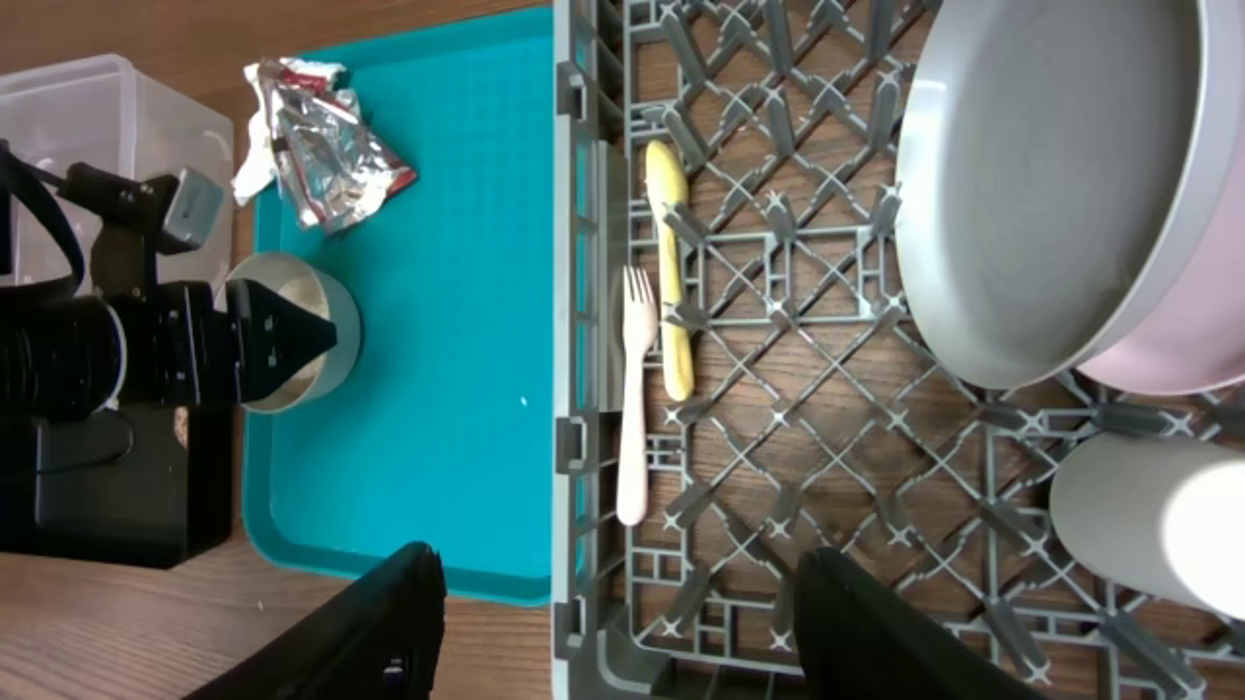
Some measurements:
Input: the foil wrapper located at x=343, y=172 broader than 3.5 cm
(A) No (B) Yes
Output: (B) Yes
Input: So which is further, the foil wrapper located at x=343, y=172 or the white fork located at x=642, y=302?
(A) the white fork (B) the foil wrapper
Output: (B) the foil wrapper
